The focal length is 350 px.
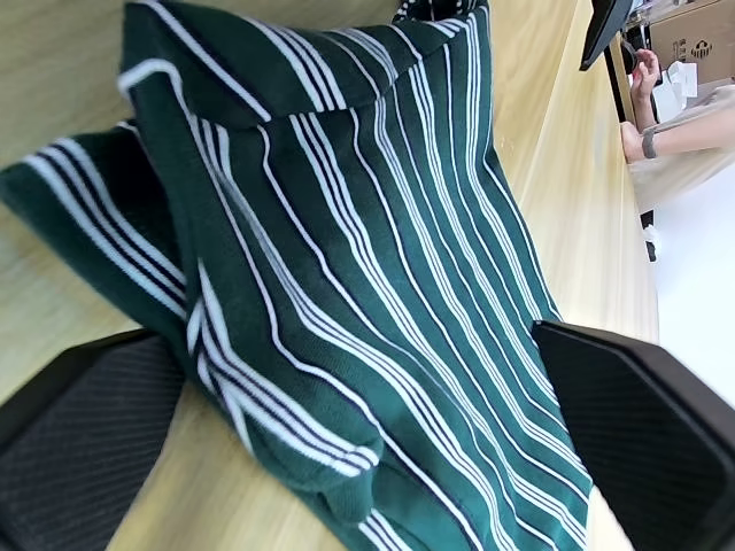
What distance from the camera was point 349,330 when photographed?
123 millimetres

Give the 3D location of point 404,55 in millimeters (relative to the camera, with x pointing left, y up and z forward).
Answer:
(-16, 105, 153)

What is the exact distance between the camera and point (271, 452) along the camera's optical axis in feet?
0.316

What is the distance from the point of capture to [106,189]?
0.259ft

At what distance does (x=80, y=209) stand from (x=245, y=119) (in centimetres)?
4.8

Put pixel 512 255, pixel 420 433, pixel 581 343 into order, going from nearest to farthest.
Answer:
pixel 581 343, pixel 420 433, pixel 512 255

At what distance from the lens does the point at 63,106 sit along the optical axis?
7.9 cm

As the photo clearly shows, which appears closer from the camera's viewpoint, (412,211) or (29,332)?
(29,332)

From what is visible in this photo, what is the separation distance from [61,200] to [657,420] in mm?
121

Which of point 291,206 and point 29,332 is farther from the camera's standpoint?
point 291,206

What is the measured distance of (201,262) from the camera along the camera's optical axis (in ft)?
0.283

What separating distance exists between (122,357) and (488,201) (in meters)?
0.209

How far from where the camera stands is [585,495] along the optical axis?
0.223m

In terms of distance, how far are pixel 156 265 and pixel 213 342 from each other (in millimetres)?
23

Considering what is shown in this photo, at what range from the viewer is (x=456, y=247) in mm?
188

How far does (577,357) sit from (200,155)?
0.328 ft

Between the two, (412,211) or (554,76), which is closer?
(412,211)

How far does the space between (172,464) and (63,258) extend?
0.184ft

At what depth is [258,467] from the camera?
0.105 metres

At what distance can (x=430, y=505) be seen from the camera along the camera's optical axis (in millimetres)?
132

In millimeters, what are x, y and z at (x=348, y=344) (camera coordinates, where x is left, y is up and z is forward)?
(7, -17, 120)

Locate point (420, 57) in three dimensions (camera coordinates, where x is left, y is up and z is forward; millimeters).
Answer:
(-25, 110, 161)

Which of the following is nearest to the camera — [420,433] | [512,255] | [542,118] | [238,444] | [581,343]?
[581,343]
